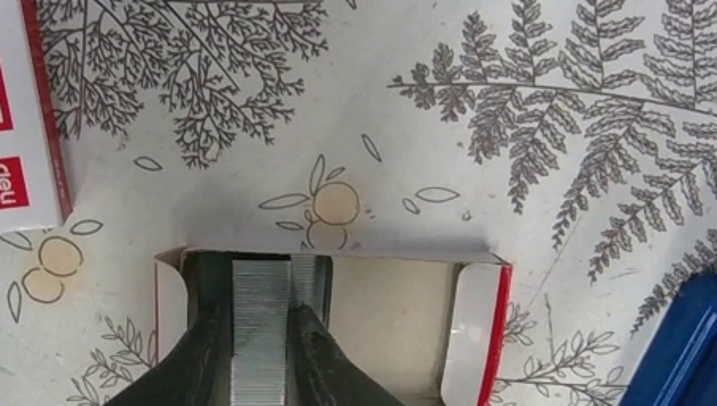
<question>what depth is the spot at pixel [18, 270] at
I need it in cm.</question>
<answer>Maybe 14.0cm.</answer>
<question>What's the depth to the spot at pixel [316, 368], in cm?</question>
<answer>10.2cm from the camera.</answer>
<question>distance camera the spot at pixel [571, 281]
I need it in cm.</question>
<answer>It's 16.4cm away.</answer>
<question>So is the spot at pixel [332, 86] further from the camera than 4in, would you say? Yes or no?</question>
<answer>yes</answer>
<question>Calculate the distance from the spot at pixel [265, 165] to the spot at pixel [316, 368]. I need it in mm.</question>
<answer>I'd say 55mm.</answer>
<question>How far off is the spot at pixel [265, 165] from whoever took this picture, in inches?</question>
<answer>5.7in.</answer>
